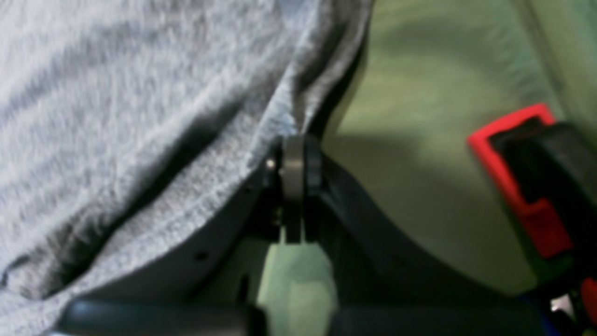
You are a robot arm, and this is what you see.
Of the point at <378, 18> and the similar fixture @ <531, 182>, the camera is farther from the point at <378, 18>.
Looking through the camera, the point at <135, 88> is about 0.167 m away.
The point at <589, 177> lies at roughly 0.087 m from the camera.
Relative to the camera, the point at <574, 149> sits at a depth of 0.090 m.
The range from the camera to the point at <110, 59> is 0.173 m.
The range from the camera to the point at <127, 127> is 0.166 m.
